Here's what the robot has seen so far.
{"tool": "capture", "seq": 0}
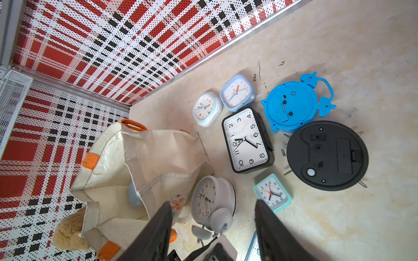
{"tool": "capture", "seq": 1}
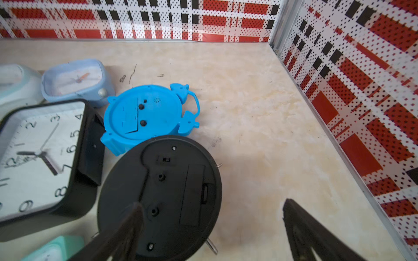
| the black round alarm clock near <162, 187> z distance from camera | 5.8 in |
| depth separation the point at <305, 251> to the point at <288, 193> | 5.0 in |
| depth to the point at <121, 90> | 11.4 in |
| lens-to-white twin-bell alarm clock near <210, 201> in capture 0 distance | 13.0 in |
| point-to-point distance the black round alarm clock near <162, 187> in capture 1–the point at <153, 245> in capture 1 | 1.8 in |
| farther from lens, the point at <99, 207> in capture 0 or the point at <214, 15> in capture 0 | the point at <214, 15> in capture 0 |
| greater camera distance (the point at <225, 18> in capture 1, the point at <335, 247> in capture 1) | the point at <225, 18> in capture 1 |
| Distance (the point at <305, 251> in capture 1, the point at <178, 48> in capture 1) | 17.1 in |
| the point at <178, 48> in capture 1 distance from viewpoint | 15.5 in |
